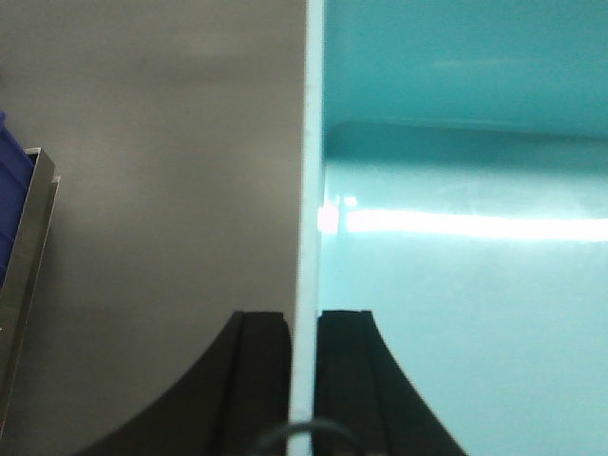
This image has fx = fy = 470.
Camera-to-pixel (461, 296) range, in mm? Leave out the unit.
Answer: 201
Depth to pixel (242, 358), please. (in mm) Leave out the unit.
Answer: 91
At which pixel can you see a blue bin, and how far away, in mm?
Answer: (457, 284), 203 millimeters
